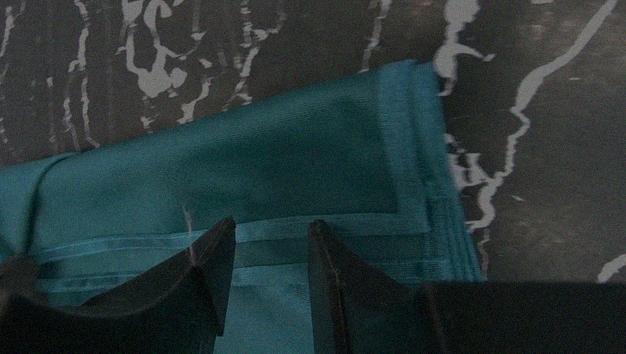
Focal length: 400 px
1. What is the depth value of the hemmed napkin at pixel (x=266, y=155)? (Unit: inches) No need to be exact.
6 in
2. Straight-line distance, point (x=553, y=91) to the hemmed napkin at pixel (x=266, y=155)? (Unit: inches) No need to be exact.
4 in
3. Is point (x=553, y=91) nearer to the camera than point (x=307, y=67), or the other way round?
point (x=553, y=91)
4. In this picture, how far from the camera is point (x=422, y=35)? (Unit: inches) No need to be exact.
5 in
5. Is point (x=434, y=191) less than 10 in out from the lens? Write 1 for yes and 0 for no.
1
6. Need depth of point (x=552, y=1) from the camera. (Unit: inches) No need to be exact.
4 in
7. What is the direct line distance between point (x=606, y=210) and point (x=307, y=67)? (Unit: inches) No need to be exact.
4 in
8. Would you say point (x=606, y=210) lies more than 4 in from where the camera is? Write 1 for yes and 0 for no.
1
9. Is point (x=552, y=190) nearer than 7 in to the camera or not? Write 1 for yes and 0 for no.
1
